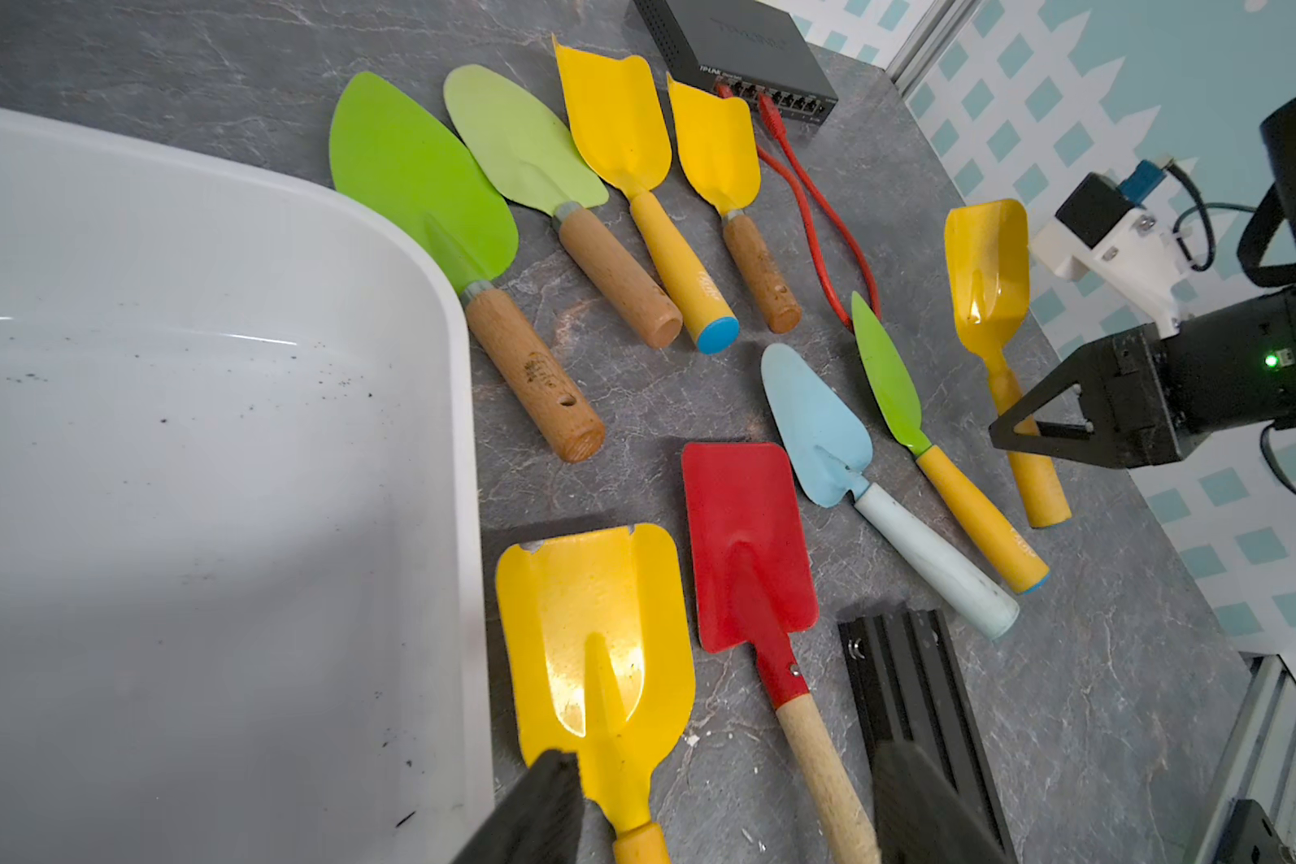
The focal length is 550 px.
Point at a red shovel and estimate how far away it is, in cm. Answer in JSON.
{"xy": [747, 533], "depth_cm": 26.6}
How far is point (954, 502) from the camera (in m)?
0.362
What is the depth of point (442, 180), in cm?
25.8
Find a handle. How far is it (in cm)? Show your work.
Position in the image: (519, 353)
Edges: (471, 285), (591, 455)
Span in the image = sqrt((591 - 471)**2 + (455 - 285)**2) = 208 px
Physical span ~ 9.2 cm
Distance from the camera = focal length * physical span / span in the image = 550 * 9.2 / 208 = 24.3 cm
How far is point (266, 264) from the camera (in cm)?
17.2
